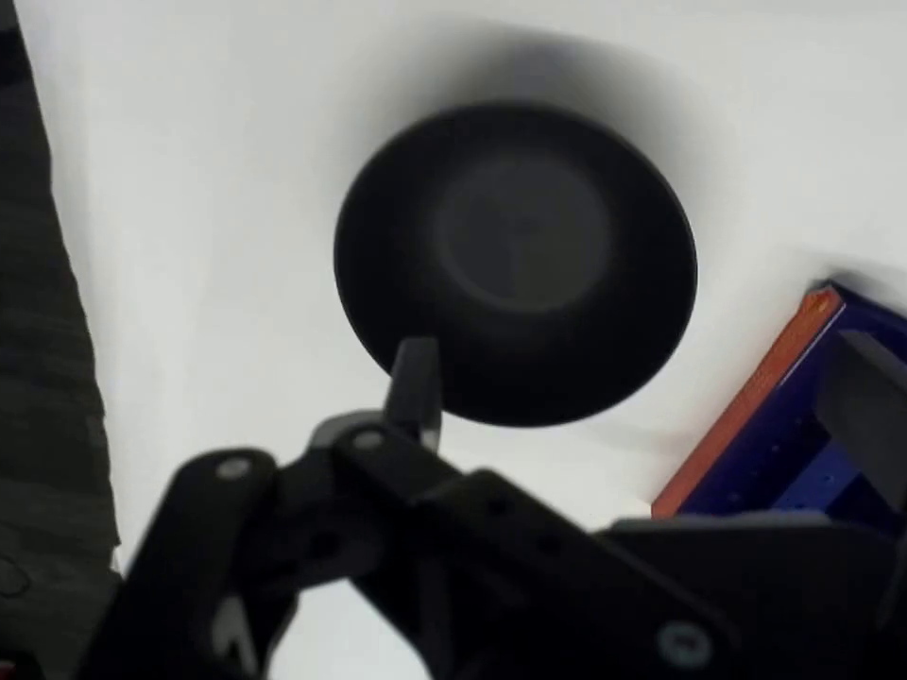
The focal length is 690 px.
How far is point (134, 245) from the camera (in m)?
0.417
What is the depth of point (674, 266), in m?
0.349
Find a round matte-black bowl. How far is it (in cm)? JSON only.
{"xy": [520, 237], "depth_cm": 39.0}
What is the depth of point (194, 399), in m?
0.473
